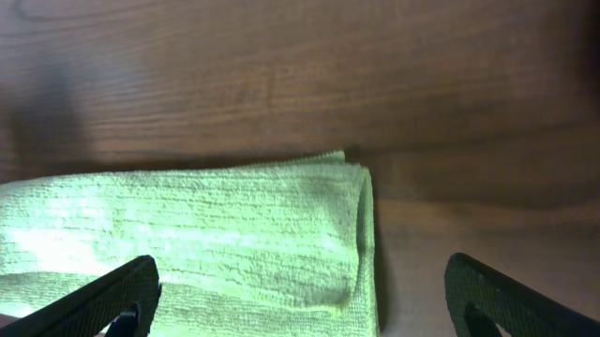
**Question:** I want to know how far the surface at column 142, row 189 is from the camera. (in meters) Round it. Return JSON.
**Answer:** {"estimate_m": 0.19}

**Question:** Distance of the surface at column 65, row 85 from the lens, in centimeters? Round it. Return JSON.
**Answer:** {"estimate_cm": 29}

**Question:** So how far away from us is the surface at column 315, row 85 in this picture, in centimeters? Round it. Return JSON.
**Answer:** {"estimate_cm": 20}

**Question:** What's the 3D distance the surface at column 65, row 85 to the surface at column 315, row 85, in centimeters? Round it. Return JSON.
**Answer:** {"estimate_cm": 26}

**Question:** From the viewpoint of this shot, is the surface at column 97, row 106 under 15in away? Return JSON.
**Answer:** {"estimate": true}

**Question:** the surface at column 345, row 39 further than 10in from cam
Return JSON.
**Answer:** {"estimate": false}

